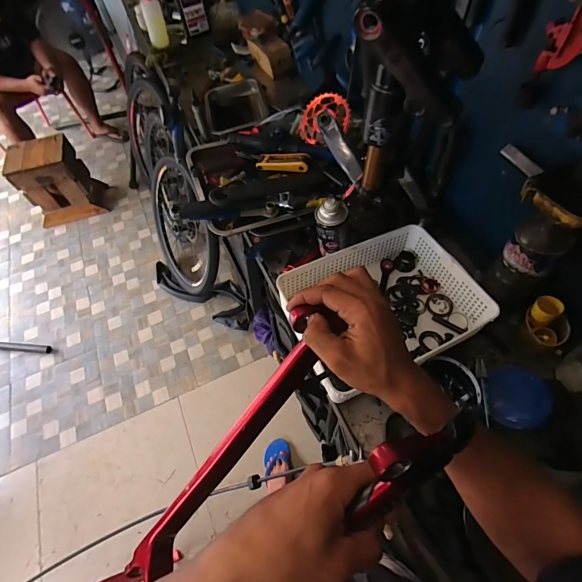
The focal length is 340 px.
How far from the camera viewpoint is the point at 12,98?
6.556 feet

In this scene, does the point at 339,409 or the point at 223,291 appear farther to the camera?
the point at 223,291

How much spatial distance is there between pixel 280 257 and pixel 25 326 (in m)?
1.693

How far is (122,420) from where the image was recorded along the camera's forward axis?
4.902 feet

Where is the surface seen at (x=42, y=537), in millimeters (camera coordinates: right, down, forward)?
(-921, 913, 1263)

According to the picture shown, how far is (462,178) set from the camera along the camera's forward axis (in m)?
0.682

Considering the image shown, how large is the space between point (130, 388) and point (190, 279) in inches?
23.75

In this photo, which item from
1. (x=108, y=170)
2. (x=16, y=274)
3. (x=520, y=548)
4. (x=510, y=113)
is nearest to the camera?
(x=520, y=548)

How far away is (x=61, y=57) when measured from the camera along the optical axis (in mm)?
2091

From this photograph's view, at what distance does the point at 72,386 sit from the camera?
1.582 metres

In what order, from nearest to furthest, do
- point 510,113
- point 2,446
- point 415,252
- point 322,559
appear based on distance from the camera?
1. point 322,559
2. point 510,113
3. point 415,252
4. point 2,446

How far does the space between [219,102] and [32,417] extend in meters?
1.531

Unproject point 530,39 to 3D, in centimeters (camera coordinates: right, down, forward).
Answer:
(33.6, -35.4, 48.0)

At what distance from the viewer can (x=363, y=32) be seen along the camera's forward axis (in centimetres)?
32.8

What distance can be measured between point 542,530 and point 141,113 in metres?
2.449

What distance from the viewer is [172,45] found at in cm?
137.3

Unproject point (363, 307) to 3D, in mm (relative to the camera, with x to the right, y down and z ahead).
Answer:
(65, 15, 306)

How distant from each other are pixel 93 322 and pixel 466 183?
1.771 metres

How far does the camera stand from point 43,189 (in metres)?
1.952

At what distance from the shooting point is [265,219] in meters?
0.747

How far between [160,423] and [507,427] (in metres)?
1.324

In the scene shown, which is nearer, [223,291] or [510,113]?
[510,113]

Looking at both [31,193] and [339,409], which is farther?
[31,193]
